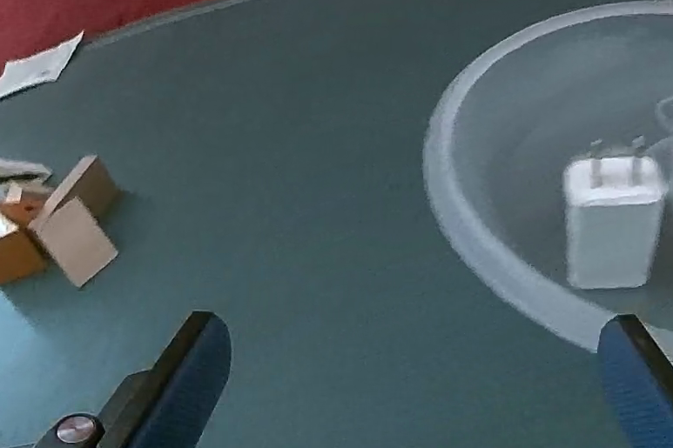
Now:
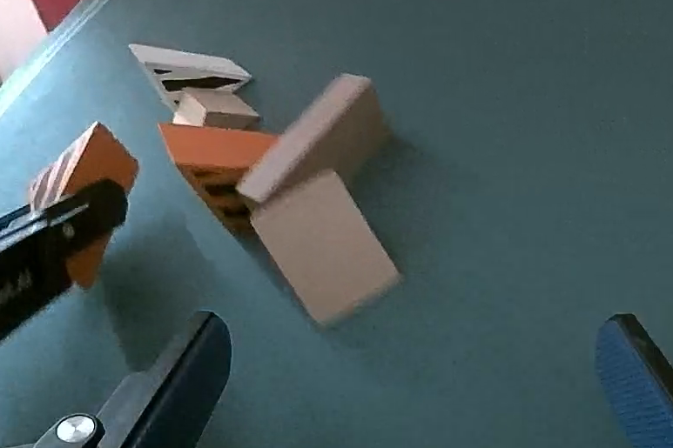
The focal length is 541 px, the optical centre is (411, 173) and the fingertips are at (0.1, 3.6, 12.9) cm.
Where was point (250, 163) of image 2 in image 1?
[38, 212]
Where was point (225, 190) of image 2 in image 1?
[25, 228]
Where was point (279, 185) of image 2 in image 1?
[49, 215]
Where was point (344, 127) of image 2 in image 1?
[83, 183]
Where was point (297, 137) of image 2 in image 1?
[59, 191]
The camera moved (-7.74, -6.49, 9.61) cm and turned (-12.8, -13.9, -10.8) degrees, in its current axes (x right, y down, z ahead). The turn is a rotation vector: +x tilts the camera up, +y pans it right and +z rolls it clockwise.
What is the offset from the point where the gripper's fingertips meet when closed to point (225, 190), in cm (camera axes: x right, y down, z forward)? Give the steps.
Match in image 1: (25, 228)
Lens distortion: large, but it mostly cancels out here
Without the rotation = (25, 228) rotated by (12.8, 13.9, 10.8) degrees = (200, 53)
Disparity in y = 53 − 190 = -137 px
Pixels from centre = 53 − 173 = -120 px
Depth = (focal length × move down − pixels from centre × move ahead) ÷ disparity = (541 × (-6.49) − (-120) × 9.61) ÷ (-137) = (-3511.09 − (-1153.2)) ÷ (-137) = -2357.89 ÷ (-137) = 17.2 cm
Right of the camera ≈ -6.2 cm
Down from the camera ≈ 0.6 cm
From the fingertips = (right, down, depth) − fingertips = (-6.2, 0.6, 17.2) − (0.1, 3.6, 12.9) = (-6.3, -3.0, 4.3) cm
Between the fingers? no
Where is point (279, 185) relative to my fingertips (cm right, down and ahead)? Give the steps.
Match in image 1: (49, 215)
Lens distortion: large, but it mostly cancels out here
Without the rotation = (49, 215) rotated by (12.8, 13.9, 10.8) degrees = (220, 45)
Disparity in y = 45 − 185 = -140 px
Pixels from centre = 45 − 173 = -128 px
Depth = (focal length × move down − pixels from centre × move ahead) ÷ disparity = (541 × (-6.49) − (-128) × 9.61) ÷ (-140) = (-3511.09 − (-1230.08)) ÷ (-140) = -2281.01 ÷ (-140) = 16.3 cm
Right of the camera = (x − centre x) × depth ÷ focal length = (279 − 411) × 16.3 ÷ 541 = -4.0 cm
Down from the camera = (y − centre y) × depth ÷ focal length = (185 − 173) × 16.3 ÷ 541 = 0.4 cm
From the fingertips = (right, down, depth) − fingertips = (-4.0, 0.4, 16.3) − (0.1, 3.6, 12.9) = (-4.1, -3.2, 3.4) cm
Between the fingers? no
